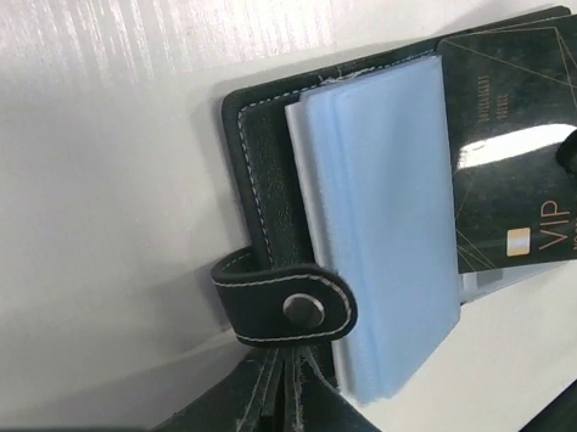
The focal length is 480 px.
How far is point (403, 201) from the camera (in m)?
0.144
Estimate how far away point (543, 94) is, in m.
0.154
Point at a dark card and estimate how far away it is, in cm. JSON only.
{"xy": [528, 83], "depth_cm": 15.3}
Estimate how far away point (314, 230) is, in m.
0.131
